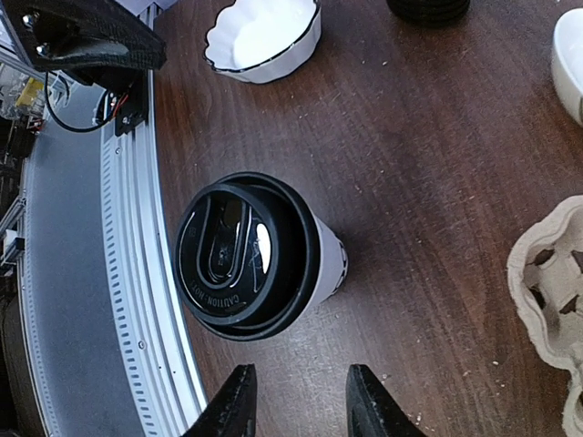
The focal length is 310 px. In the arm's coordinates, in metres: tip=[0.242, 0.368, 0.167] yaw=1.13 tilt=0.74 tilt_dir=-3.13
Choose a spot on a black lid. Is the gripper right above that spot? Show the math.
Black lid: pixel (243, 255)
Going straight down, the gripper lands at: (372, 326)
Error right in the picture ≈ -0.039 m
Error up in the picture ≈ 0.047 m
Picture right, in the arm's axes = (cos(yaw), sin(yaw)) = (cos(1.13), sin(1.13)) = (0.427, 0.904)
Picture up, in the arm's axes = (-sin(yaw), cos(yaw)) = (-0.904, 0.427)
Move = error right × picture right + error up × picture up = -0.039 × (0.427, 0.904) + 0.047 × (-0.904, 0.427) = (-0.059, -0.015) m
Target = tip + move = (0.242, 0.368) + (-0.059, -0.015) = (0.183, 0.353) m
Length of the move = √((-0.059)² + (-0.015)²) = 0.061 m
Lined up (within 0.02 m)? 0.061 ≥ 0.02, so no
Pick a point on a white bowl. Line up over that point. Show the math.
White bowl: pixel (260, 40)
Going straight down, the gripper lands at: (372, 326)
Error right in the picture ≈ -0.096 m
Error up in the picture ≈ 0.304 m
Picture right, in the arm's axes = (cos(yaw), sin(yaw)) = (cos(1.13), sin(1.13)) = (0.427, 0.904)
Picture up, in the arm's axes = (-sin(yaw), cos(yaw)) = (-0.904, 0.427)
Move = error right × picture right + error up × picture up = -0.096 × (0.427, 0.904) + 0.304 × (-0.904, 0.427) = (-0.316, 0.043) m
Target = tip + move = (0.242, 0.368) + (-0.316, 0.043) = (-0.074, 0.411) m
Length of the move = √((-0.316)² + 0.043²) = 0.319 m
Lined up before the move (within 0.02 m)? 0.319 ≥ 0.02, so no
